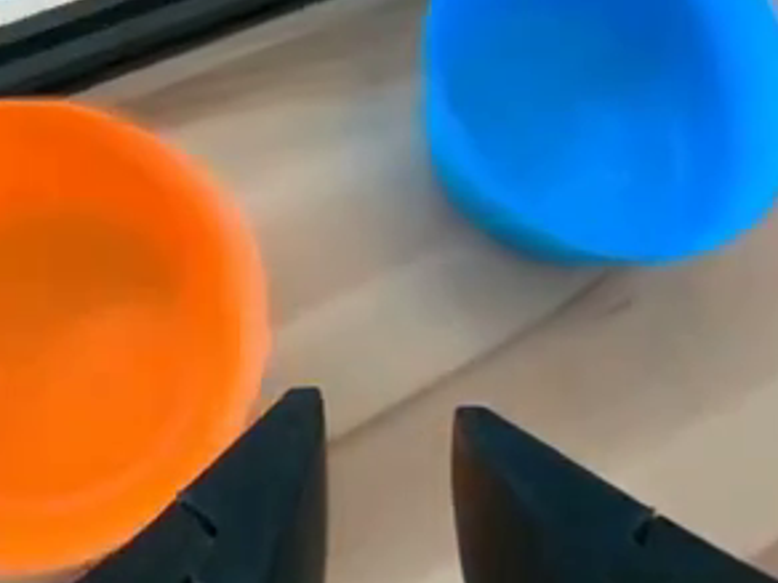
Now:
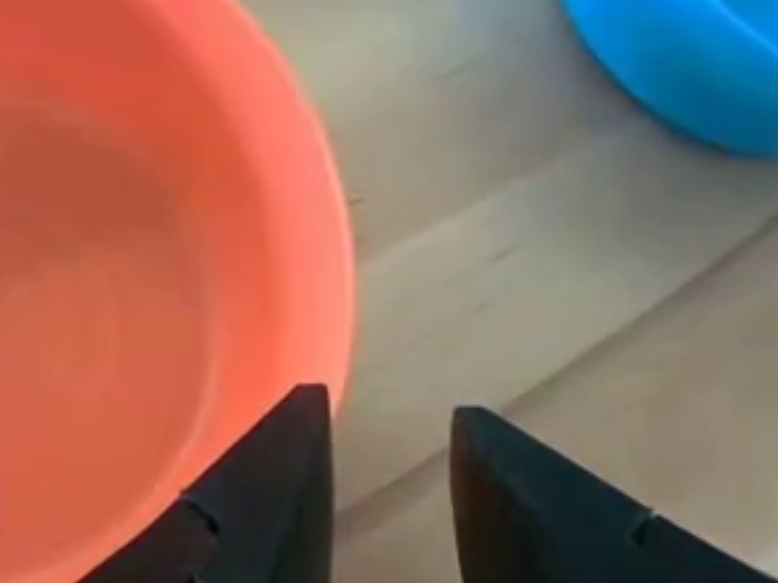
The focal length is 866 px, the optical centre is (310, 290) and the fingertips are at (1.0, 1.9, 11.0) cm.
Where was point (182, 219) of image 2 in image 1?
[168, 294]
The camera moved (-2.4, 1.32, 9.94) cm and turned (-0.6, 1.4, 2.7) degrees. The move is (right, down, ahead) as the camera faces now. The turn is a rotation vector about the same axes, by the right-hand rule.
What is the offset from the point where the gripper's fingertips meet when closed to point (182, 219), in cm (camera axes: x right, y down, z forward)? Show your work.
Same point in image 1: (168, 294)
Lens distortion: small
Corrected for the turn = (168, 294) rotated by (0.6, -1.4, -2.7) degrees = (146, 292)
Disparity in y = 292 - 219 = 73 px
Pixels from centre = 292 - 290 = 2 px
Depth = (focal length * move down - pixels from centre * move ahead) / disparity = (866 * 1.32 - 2 * 9.94) / 73 = (1143.12 - 19.88) / 73 = 1123.24 / 73 = 15.4 cm
Right of the camera = (x - centre x) * depth / focal length = (182 - 310) * 15.4 / 866 = -2.3 cm
Down from the camera = (y - centre y) * depth / focal length = (219 - 290) * 15.4 / 866 = -1.3 cm
From the fingertips = (right, down, depth) - fingertips = (-2.3, -1.3, 15.4) - (1.0, 1.9, 11.0) = (-3.3, -3.2, 4.4) cm
Would closing now pinch that exact spot? no
